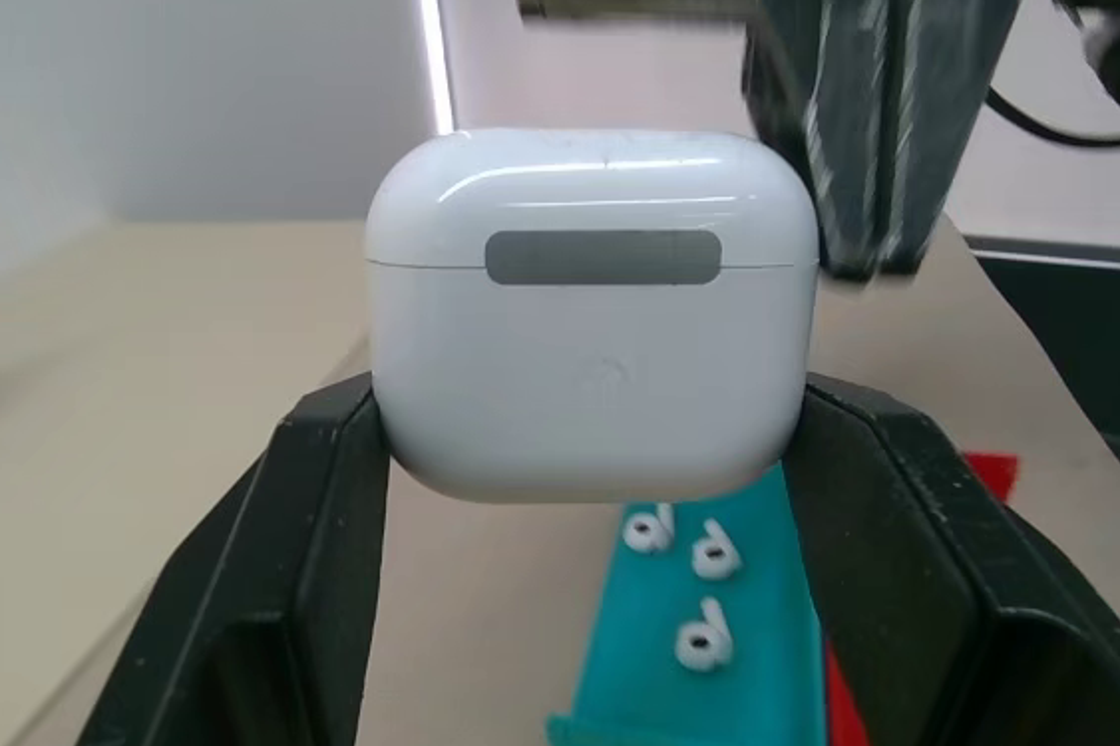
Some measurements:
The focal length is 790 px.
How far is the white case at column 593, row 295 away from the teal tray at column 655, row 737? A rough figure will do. 161 mm or so.
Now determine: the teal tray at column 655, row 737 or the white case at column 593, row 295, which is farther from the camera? the teal tray
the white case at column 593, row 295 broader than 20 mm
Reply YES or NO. YES.
